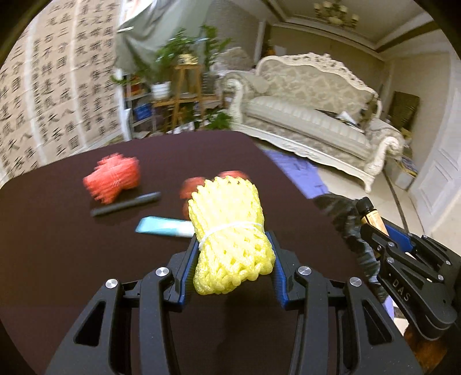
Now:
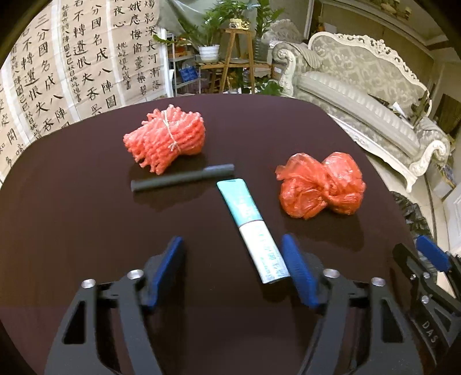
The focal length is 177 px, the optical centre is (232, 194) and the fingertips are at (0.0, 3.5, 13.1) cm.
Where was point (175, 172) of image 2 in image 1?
[119, 201]
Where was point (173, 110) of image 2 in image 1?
[117, 156]
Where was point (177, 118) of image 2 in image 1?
[119, 162]
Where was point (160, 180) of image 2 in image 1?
[109, 207]
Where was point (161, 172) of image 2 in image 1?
[110, 202]
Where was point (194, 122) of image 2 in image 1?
[131, 165]
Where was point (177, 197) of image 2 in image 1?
[121, 217]
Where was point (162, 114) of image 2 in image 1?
[109, 161]
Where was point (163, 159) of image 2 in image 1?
[110, 193]
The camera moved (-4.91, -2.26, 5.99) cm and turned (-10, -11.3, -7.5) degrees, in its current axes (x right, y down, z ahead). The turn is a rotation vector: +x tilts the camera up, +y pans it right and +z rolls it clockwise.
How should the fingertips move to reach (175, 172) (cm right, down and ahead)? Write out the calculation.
Match in image 1: (119, 201)
Lens distortion: large, but it has little effect on this depth
With the camera's turn undone = (119, 201) rotated by (10, 11.3, 7.5) degrees = (164, 159)
Shift in y = 159 - 172 = -13 px
Pixels from centre = 159 - 194 = -35 px
Depth = (focal length * move down - pixels from centre * move ahead) / shift = (177 * (-2.26) - (-35) * 5.99) / (-13) = (-400.02 - (-209.65)) / (-13) = -190.37 / (-13) = 14.6 cm
Right of the camera ~ -4.9 cm
Down from the camera ~ -1.9 cm
From the fingertips = (right, down, depth) - fingertips = (-4.9, -1.9, 14.6) - (0.0, 3.5, 13.1) = (-4.9, -5.4, 1.5) cm
Would closing now pinch that exact spot? no
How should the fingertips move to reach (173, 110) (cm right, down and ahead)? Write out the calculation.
Match in image 1: (117, 156)
Lens distortion: too large to triangulate
Depth ~ 14.0 cm
Right of the camera ~ -5.3 cm
Down from the camera ~ -7.6 cm
From the fingertips = (right, down, depth) - fingertips = (-5.3, -7.6, 14.0) - (0.0, 3.5, 13.1) = (-5.3, -11.1, 0.9) cm
Would closing now pinch that exact spot? no
